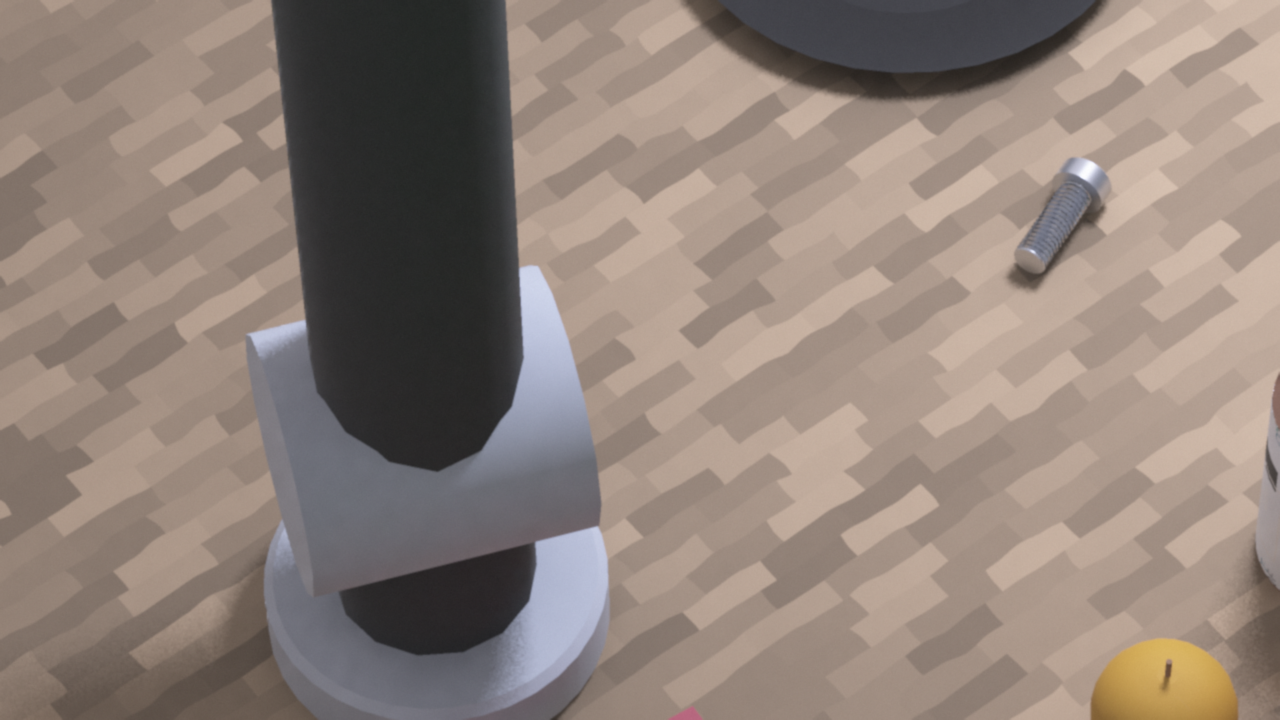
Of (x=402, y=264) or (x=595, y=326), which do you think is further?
(x=595, y=326)

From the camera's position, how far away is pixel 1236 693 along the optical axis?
2.318 m

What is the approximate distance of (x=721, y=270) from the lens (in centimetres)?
245.4

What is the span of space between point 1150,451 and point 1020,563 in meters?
0.081

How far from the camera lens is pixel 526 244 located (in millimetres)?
2465

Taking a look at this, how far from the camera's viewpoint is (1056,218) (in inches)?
96.22

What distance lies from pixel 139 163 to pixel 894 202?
0.339 metres

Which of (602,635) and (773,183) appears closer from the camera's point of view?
(602,635)

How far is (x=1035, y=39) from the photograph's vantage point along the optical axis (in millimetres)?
2505

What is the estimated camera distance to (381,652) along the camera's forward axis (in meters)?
2.298

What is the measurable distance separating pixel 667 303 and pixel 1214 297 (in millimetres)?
240

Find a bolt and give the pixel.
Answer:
[1063, 211]

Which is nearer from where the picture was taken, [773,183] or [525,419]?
[525,419]

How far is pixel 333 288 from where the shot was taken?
209.8 cm

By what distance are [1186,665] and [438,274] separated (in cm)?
38.2

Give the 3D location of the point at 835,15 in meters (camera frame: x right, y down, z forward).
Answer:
(0.089, -0.156, 2.527)

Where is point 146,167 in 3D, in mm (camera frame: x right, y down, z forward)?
(-221, -86, 2495)

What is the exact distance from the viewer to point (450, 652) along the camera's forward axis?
229.6 cm
